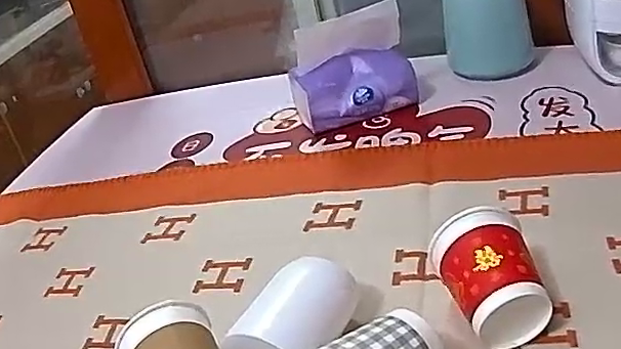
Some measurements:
### If you reflected this image in a mirror held along its bottom edge, would the reflection show the teal canister to the right or left of the purple tissue pack?
Right

### Would sliding the purple tissue pack a little rightward in the image bring it nearer to the teal canister?
Yes

